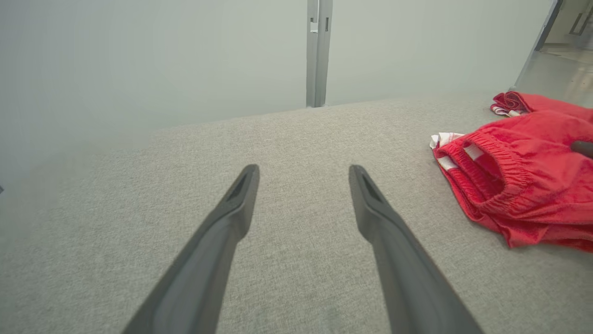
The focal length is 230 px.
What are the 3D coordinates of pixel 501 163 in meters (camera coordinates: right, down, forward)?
(0.179, 0.003, 0.194)

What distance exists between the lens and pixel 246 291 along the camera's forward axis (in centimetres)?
16.6

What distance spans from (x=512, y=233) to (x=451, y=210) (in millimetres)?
50

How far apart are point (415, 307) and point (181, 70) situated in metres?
0.700

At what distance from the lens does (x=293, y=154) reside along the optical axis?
300 mm

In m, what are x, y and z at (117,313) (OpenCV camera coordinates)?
(-0.127, 0.109, 0.152)

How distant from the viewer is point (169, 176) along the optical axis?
0.269 meters

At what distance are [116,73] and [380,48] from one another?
2.530 feet

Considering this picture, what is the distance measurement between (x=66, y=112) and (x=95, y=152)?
40.9cm

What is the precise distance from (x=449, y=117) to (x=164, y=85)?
678 mm

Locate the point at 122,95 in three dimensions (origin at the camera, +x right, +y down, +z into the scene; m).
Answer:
(-0.468, -0.170, 0.592)

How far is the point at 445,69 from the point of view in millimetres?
866

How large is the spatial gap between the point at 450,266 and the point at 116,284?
266 mm

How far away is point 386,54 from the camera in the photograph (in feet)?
2.492

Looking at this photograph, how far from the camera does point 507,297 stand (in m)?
0.165

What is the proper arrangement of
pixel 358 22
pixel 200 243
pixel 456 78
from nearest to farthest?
1. pixel 200 243
2. pixel 358 22
3. pixel 456 78

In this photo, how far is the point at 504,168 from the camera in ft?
0.625

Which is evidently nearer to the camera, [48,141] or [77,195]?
[77,195]

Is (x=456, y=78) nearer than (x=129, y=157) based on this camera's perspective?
No

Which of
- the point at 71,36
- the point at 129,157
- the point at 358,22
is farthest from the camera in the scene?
the point at 358,22

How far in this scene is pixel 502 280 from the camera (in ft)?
0.573

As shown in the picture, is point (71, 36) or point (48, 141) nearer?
point (71, 36)

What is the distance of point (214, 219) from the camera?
73 millimetres
